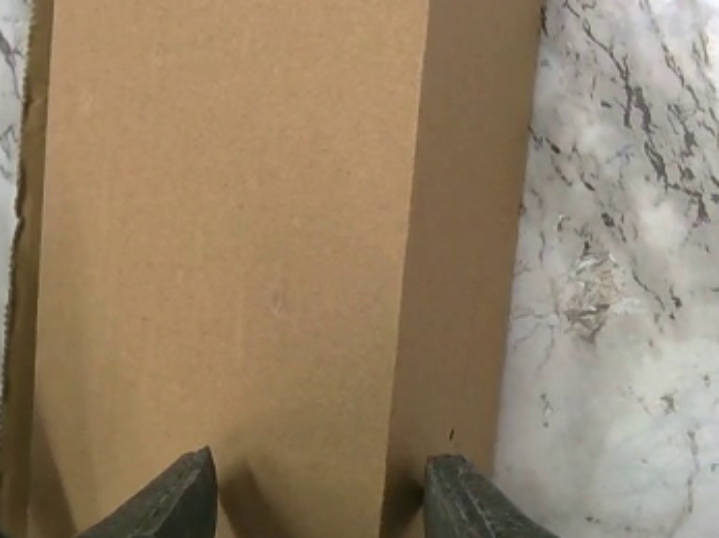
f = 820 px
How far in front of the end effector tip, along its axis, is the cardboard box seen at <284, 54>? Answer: Around 0.053 m forward.
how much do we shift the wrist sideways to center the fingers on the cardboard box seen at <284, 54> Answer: My estimate is 0.005 m to the left.
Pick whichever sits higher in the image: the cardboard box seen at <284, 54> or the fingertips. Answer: The cardboard box seen at <284, 54> is higher in the image.
